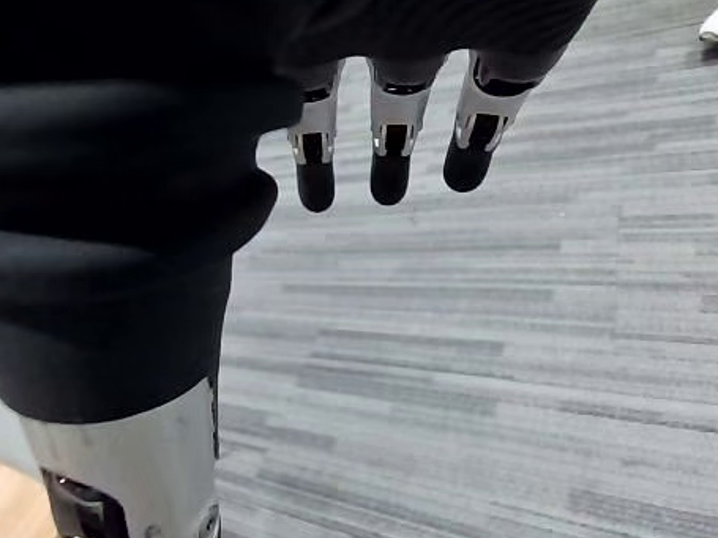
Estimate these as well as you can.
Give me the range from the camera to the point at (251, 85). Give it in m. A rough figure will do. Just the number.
0.06
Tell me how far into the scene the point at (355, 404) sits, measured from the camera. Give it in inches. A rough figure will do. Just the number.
33
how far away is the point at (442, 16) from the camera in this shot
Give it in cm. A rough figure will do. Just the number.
7
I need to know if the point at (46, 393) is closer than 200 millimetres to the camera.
Yes
